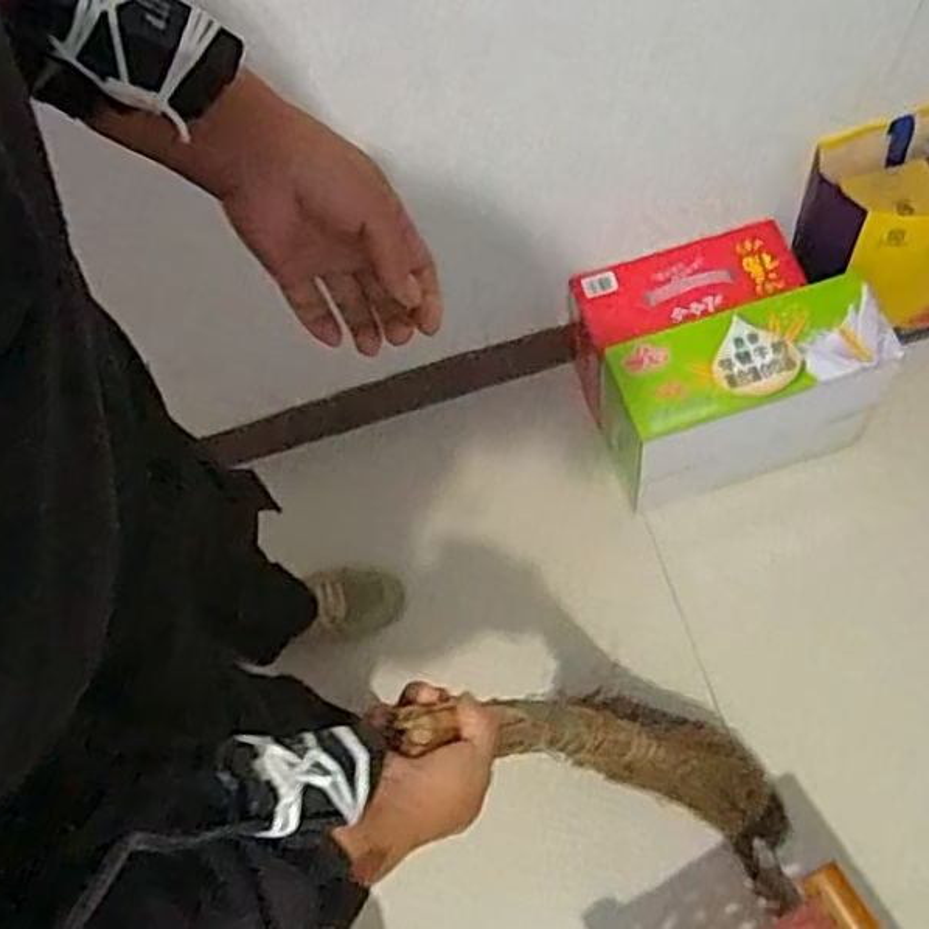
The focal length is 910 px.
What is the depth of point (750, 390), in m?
1.091
